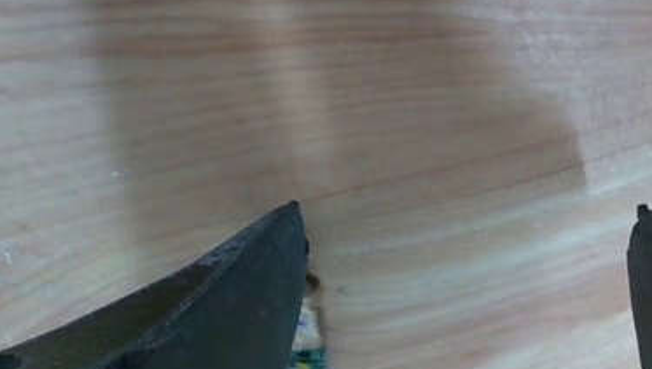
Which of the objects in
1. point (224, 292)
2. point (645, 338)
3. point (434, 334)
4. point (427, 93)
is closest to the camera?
point (224, 292)

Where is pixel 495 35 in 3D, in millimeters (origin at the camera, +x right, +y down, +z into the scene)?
(33, -29, 143)

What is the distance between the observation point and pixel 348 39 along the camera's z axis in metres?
0.142

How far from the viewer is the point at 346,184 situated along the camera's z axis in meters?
0.155

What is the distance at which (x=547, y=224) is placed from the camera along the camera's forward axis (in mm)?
161

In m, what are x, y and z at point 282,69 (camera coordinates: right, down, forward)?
(-0.008, -0.022, 0.144)

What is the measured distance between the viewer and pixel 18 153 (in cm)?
14.9

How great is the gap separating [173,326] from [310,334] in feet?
0.256

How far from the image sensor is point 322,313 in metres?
0.167

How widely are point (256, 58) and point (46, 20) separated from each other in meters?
0.035

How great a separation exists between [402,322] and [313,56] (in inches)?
2.49

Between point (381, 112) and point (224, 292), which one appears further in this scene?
point (381, 112)

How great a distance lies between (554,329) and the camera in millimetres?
173

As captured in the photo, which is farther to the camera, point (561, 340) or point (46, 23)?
point (561, 340)

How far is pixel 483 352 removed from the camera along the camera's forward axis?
174mm

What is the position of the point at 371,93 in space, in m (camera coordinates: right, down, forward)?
(0.009, -0.018, 0.147)

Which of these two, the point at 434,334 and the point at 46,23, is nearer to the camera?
the point at 46,23

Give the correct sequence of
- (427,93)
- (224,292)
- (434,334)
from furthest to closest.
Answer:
(434,334)
(427,93)
(224,292)

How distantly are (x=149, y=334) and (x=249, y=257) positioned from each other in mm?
29

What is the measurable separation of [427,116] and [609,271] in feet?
0.193

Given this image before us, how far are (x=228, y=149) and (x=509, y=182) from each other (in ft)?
0.188

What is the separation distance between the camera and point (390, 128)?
0.150 metres

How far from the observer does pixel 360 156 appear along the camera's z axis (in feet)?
0.500
